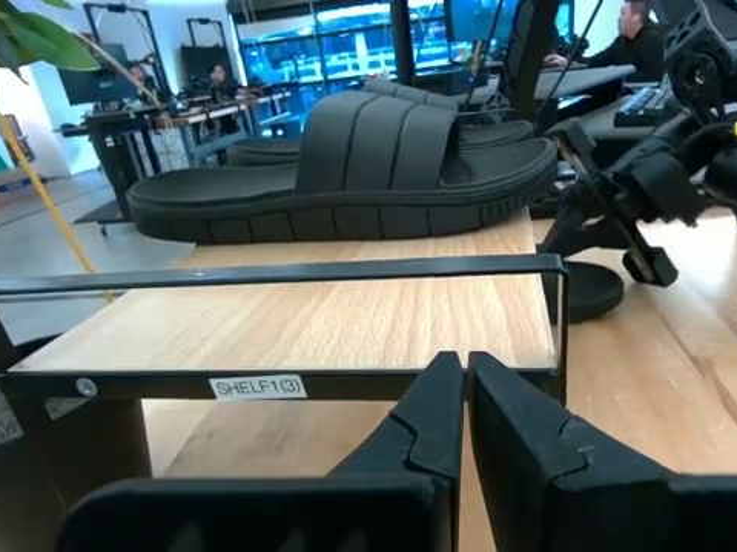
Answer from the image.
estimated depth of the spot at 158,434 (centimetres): 39.5
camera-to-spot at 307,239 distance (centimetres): 28.0
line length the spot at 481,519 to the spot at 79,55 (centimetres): 30.1
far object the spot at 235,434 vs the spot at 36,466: spot at 235,434
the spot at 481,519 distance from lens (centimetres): 26.5
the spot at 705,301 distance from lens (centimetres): 43.8
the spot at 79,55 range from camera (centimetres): 23.3
